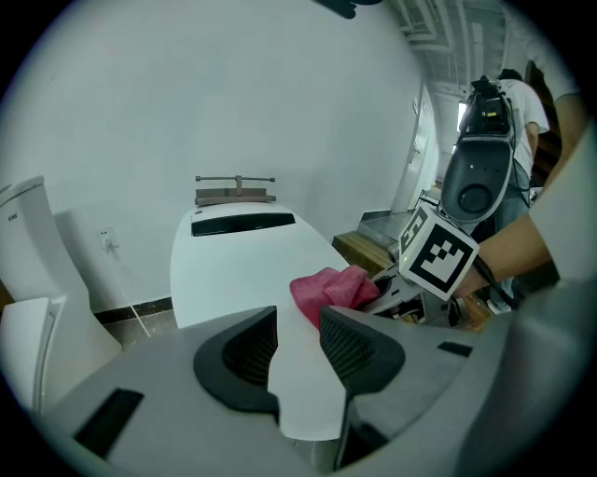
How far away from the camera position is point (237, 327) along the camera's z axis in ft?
0.238

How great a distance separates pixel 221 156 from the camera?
436 millimetres

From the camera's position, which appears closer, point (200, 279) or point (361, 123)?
point (200, 279)

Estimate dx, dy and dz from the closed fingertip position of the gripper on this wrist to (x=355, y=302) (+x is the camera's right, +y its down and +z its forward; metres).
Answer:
(0.076, 0.040, 0.079)

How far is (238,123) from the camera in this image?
0.404 meters

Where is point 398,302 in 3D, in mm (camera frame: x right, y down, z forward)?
(116, 73, 134)

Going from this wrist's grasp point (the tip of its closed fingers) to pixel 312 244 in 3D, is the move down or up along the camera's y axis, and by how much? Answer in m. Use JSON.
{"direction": "up", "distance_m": 0.037}

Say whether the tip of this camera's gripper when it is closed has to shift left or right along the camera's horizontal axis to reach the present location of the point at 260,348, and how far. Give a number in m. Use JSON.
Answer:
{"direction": "left", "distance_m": 0.035}

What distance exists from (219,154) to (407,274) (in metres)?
0.605

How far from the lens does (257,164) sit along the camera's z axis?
1.744ft

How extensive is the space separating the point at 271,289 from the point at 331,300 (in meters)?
0.114

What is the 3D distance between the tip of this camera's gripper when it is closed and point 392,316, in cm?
12.9

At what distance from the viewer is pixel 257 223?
38.6 centimetres

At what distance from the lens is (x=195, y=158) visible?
0.385 m

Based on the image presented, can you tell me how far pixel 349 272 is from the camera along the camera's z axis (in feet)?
0.736

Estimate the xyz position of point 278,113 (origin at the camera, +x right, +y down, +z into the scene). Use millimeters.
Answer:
(-81, -513, 459)

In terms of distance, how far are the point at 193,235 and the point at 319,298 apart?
0.316 metres

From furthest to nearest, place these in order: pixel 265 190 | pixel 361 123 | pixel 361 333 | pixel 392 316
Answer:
1. pixel 361 123
2. pixel 265 190
3. pixel 392 316
4. pixel 361 333

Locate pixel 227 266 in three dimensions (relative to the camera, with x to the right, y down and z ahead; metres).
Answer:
(-0.142, 0.056, 0.262)

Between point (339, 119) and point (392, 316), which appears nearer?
point (392, 316)

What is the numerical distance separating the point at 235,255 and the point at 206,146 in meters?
0.413

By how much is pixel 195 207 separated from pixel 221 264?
0.881ft

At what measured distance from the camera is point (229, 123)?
15.31 inches

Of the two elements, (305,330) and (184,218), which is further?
(184,218)

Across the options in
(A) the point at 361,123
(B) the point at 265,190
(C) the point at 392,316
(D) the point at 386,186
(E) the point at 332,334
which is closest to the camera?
(E) the point at 332,334

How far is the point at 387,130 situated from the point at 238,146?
1.243 meters

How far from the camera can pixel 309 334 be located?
0.199 meters
